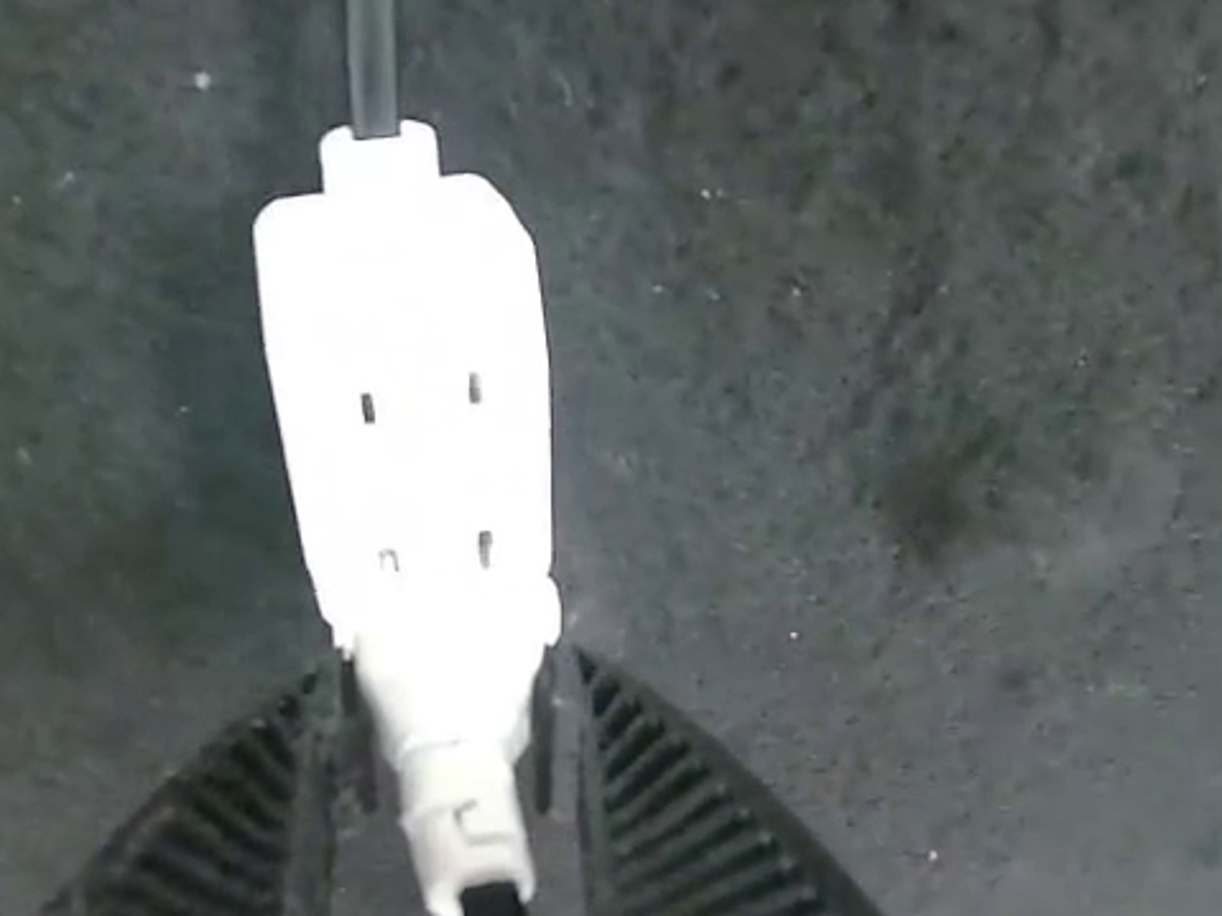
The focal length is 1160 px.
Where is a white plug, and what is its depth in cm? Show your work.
Location: (396, 276)
Opposite edges: (383, 139), (466, 887)
Span in the image = √((466 - 383)² + (887 - 139)²) = 753 px
Real span ≈ 7.5 cm
Depth = focal length × real span / span in the image = 1160 × 7.5 / 753 = 11.6 cm
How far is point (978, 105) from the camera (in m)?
0.140
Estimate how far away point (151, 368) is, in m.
0.136
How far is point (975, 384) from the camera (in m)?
0.163
